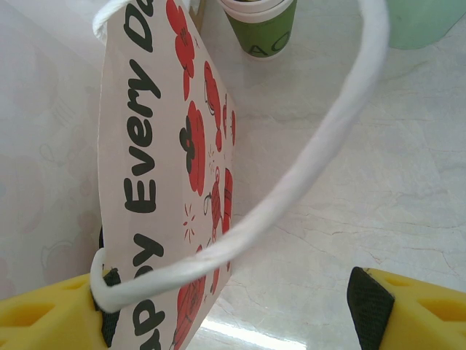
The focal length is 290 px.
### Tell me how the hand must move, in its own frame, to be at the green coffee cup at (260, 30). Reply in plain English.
You'd move 2.8 cm right, 7.8 cm up and 25.8 cm forward.

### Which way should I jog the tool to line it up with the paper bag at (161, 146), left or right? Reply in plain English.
The answer is left.

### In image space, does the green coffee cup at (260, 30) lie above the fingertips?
Yes.

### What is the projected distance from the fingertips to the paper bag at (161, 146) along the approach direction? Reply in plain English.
I'd say 4.2 cm.

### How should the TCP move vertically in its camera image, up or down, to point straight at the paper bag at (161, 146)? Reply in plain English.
Shift up.

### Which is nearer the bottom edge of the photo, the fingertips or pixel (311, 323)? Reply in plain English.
Pixel (311, 323) is closer to the bottom edge than the fingertips.

